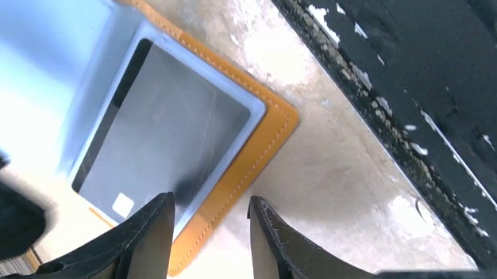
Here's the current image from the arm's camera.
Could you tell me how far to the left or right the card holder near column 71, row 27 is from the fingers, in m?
left by 0.053 m
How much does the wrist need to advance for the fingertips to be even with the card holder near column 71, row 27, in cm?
4.2 cm
